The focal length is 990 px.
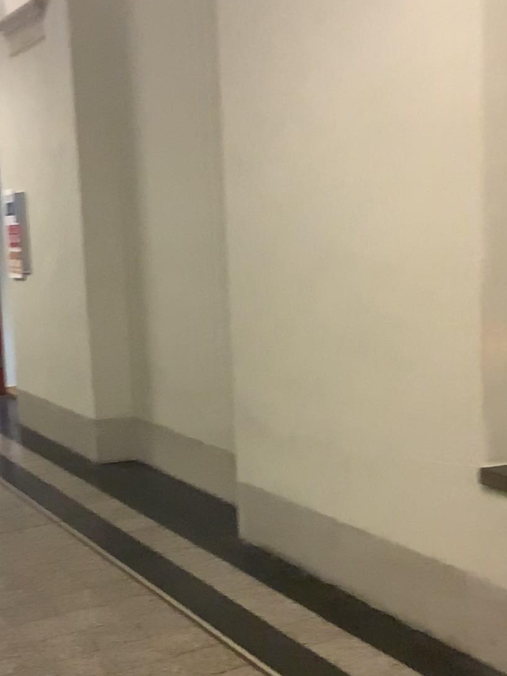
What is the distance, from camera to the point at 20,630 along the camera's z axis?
3762 millimetres

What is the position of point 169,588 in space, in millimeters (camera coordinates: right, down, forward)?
(-353, 1064, 4170)

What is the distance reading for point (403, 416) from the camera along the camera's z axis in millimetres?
3720

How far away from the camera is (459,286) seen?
3.37 meters

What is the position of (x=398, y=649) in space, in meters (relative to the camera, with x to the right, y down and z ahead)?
(0.51, 1.10, 3.53)

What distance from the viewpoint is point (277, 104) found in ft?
13.8

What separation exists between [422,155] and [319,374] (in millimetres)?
1081

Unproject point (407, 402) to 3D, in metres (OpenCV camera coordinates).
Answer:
(0.57, 0.24, 3.69)

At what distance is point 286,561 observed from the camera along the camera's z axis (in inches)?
175

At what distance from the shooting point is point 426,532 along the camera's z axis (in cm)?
366

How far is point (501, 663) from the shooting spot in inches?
132

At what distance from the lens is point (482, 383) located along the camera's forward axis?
11.0ft

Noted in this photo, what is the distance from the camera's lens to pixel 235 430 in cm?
482

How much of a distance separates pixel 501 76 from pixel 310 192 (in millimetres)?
1042
